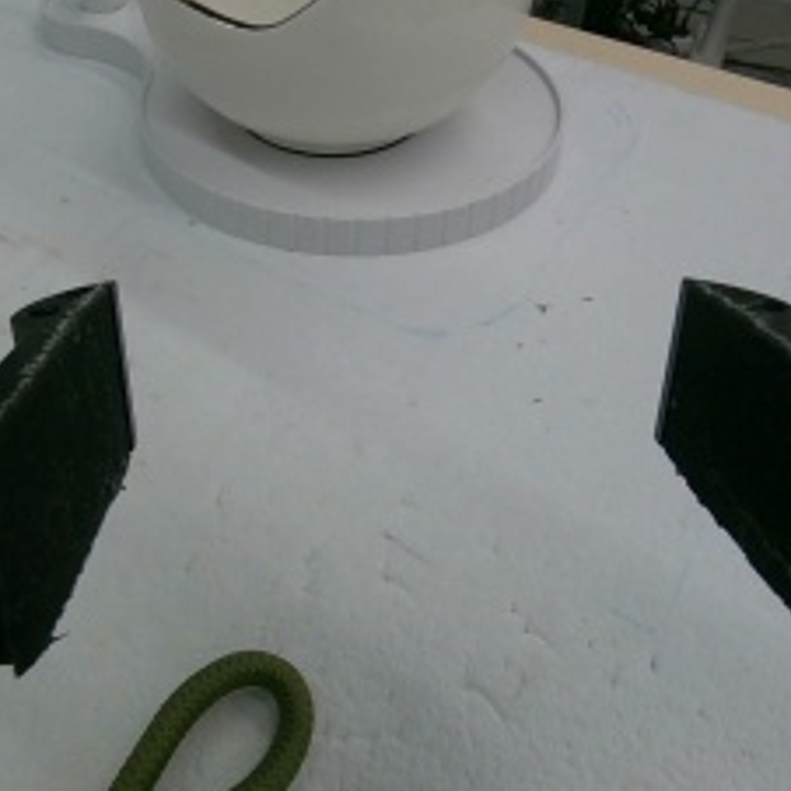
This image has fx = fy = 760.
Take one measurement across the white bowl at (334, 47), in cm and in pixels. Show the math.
Actual span ≈ 11.4 cm
Edges: (159, 52), (509, 52)
Span in pixels = 509 - 159 = 350 px
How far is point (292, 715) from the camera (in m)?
0.151
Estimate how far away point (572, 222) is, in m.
0.272
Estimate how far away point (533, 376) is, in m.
0.221
